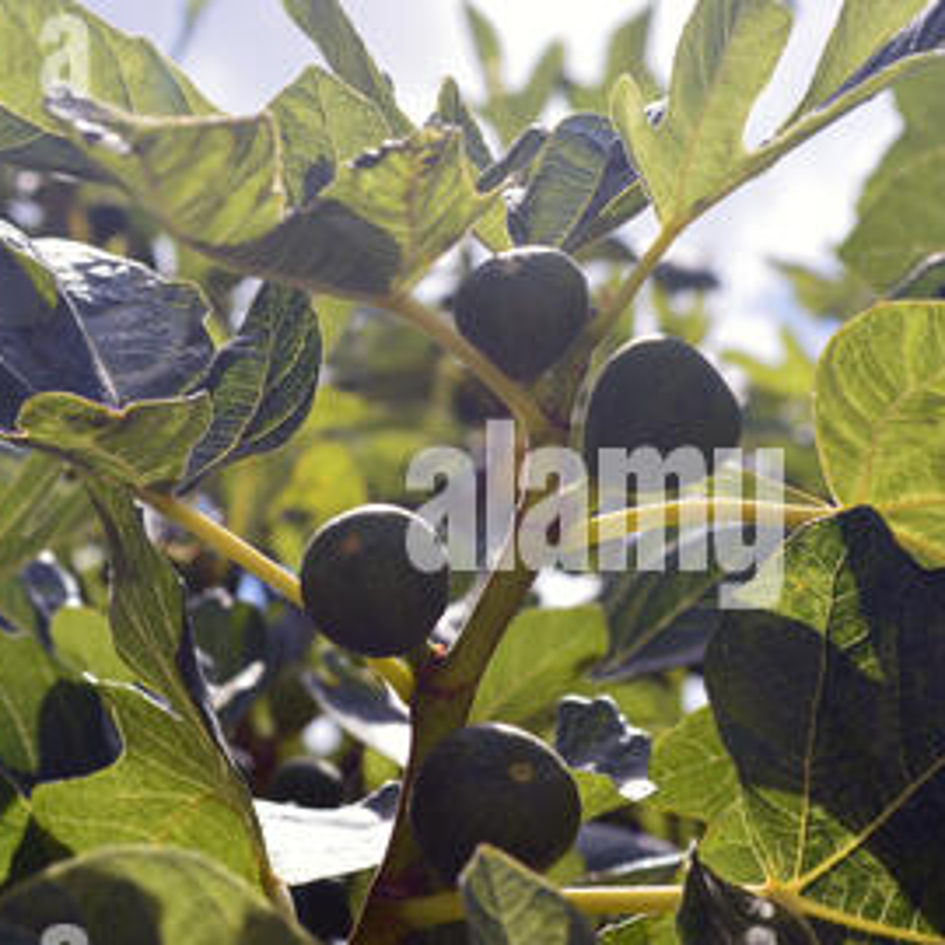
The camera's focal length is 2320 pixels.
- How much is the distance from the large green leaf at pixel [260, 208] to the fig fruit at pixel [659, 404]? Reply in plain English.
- The distance is about 11.1 cm.
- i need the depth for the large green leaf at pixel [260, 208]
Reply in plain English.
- The large green leaf at pixel [260, 208] sits about 53.6 cm away.
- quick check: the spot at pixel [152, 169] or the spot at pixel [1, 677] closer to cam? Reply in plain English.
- Closer: the spot at pixel [152, 169]
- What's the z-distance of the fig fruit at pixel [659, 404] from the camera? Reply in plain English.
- Depth: 57.8 cm.
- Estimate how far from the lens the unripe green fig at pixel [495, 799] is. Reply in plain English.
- It's about 52.8 cm away.
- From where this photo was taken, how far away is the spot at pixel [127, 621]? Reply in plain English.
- It's about 58.3 cm away.
